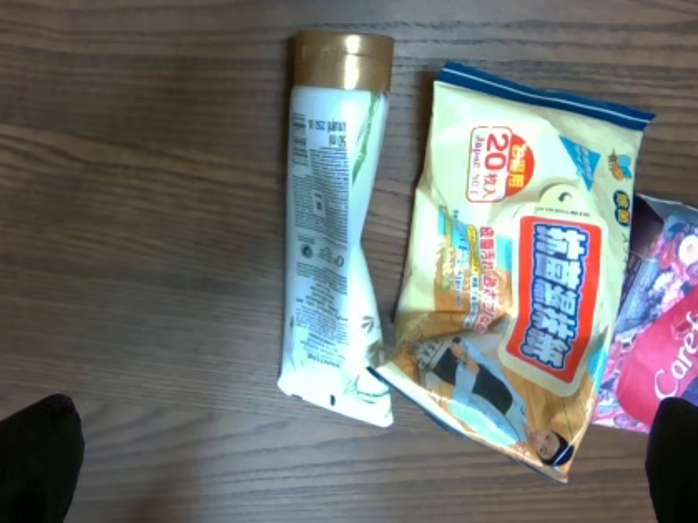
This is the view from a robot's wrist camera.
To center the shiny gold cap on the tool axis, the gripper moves 0.01 metres to the left and 0.04 metres up.
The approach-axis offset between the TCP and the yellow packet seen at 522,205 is 0.19 metres.
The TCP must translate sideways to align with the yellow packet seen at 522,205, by 0.09 metres to the right.
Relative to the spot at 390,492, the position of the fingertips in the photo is higher.
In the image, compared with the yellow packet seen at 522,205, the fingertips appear lower.
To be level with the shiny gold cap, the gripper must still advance 0.18 metres.
